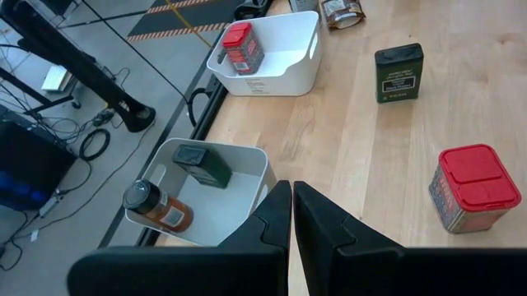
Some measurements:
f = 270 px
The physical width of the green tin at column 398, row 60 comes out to six centimetres.
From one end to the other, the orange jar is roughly eleven centimetres.
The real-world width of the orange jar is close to four centimetres.
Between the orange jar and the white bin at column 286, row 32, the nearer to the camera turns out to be the orange jar.
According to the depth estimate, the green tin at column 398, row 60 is thirty-five centimetres from the camera.
